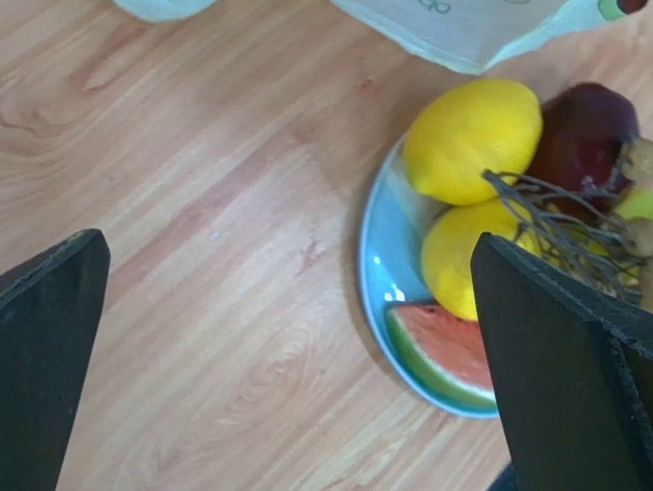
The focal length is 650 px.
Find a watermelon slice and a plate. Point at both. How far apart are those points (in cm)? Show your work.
Watermelon slice: at (437, 340), depth ≈ 38.3 cm
Plate: at (401, 212), depth ≈ 40.3 cm
Gap in the image plane ≈ 7.6 cm
Depth gap = 40.3 - 38.3 = 2.0 cm
Distance = sqrt(gap in the image plane^2 + depth gap^2) = sqrt(7.6^2 + 2.0^2) = 7.9 cm
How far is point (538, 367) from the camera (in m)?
0.11
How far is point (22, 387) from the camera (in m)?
0.10
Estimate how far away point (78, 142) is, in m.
0.34
